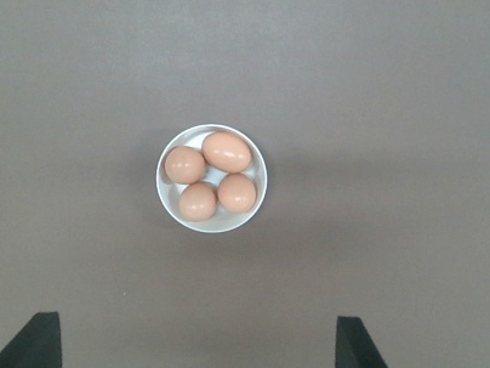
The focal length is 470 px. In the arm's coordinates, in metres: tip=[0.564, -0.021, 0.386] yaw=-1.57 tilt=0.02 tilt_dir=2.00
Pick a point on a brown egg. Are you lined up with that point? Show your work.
Brown egg: pixel (226, 151)
Where the gripper would land: (226, 170)
Offset right in the picture ≈ 0.000 m
Offset up in the picture ≈ 0.022 m
Picture right, in the arm's axes = (cos(yaw), sin(yaw)) = (cos(-1.57), sin(-1.57)) = (0.001, -1.000)
Picture up, in the arm's axes = (-sin(yaw), cos(yaw)) = (1.000, 0.001)
Move = offset right × picture right + offset up × picture up = 0.000 × (0.001, -1.000) + 0.022 × (1.000, 0.001) = (0.022, 0.000) m
New position = tip + move = (0.564, -0.021) + (0.022, 0.000) = (0.586, -0.021) m
Distance to move = √(0.022² + 0.000²) = 0.022 m
Lined up (within 0.02 m)? 0.022 ≥ 0.02, so no
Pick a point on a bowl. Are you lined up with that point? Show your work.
Bowl: pixel (223, 220)
Where the gripper would land: (226, 170)
Offset right in the picture ≈ -0.004 m
Offset up in the picture ≈ -0.055 m
Picture right, in the arm's axes = (cos(yaw), sin(yaw)) = (cos(-1.57), sin(-1.57)) = (0.001, -1.000)
Picture up, in the arm's axes = (-sin(yaw), cos(yaw)) = (1.000, 0.001)
Move = offset right × picture right + offset up × picture up = -0.004 × (0.001, -1.000) + (-0.055) × (1.000, 0.001) = (-0.055, 0.004) m
New position = tip + move = (0.564, -0.021) + (-0.055, 0.004) = (0.509, -0.017) m
Distance to move = √((-0.055)² + 0.004²) = 0.055 m
Lined up (within 0.02 m)? 0.055 ≥ 0.02, so no
